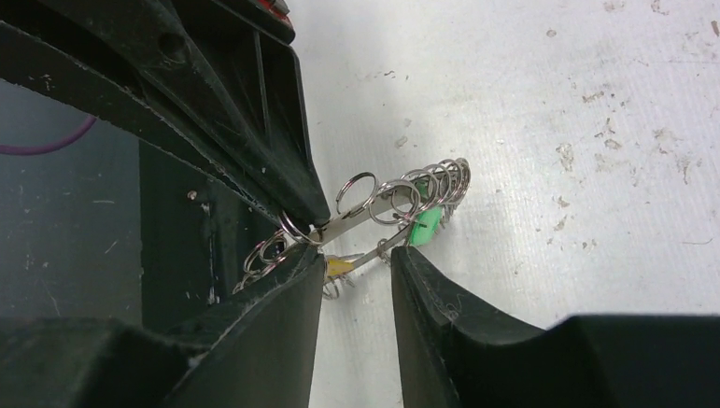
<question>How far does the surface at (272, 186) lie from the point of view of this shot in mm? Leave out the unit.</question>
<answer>148</answer>
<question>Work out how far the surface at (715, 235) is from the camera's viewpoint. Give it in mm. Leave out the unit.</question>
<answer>262</answer>
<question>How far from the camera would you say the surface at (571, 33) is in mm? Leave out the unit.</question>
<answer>310</answer>
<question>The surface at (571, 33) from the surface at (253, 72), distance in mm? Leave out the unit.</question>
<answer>269</answer>
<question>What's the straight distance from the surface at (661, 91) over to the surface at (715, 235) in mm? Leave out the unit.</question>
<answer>106</answer>
